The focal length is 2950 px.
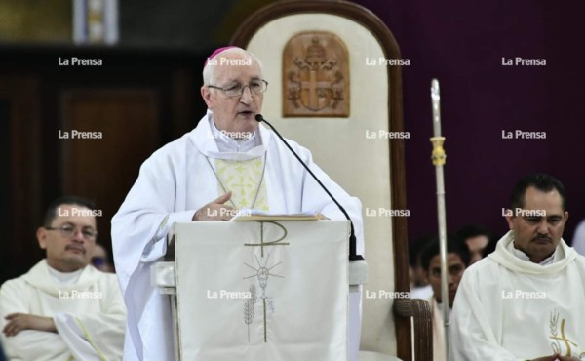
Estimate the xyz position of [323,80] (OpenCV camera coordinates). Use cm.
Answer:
(14, -46, 1361)

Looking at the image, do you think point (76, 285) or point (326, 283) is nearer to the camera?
point (326, 283)

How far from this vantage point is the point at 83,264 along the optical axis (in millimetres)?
14305

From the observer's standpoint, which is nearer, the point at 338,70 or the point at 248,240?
the point at 248,240

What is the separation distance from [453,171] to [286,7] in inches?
139

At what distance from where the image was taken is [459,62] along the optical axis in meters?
17.0

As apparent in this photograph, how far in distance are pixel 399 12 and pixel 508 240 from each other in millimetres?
4123

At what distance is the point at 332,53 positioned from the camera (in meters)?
13.6

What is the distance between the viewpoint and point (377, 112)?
13.6 m

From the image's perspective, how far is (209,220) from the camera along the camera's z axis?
10945mm

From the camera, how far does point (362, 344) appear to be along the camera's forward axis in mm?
13250

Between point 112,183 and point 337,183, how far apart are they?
5428 mm

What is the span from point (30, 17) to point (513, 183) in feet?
11.6

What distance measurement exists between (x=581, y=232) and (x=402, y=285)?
6.91ft

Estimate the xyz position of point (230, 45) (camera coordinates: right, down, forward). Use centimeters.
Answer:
(-28, -62, 1352)

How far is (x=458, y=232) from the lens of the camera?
51.7 ft

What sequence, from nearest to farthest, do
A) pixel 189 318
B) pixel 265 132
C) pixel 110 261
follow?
pixel 189 318, pixel 265 132, pixel 110 261

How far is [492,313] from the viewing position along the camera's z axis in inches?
510

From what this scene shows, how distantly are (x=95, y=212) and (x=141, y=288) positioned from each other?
2687 mm

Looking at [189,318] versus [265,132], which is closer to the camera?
[189,318]

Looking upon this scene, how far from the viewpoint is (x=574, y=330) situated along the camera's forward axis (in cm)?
1286

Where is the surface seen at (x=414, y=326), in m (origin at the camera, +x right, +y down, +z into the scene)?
(0.53, 0.63, 12.79)

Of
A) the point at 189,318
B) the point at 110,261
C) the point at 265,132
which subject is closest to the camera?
the point at 189,318
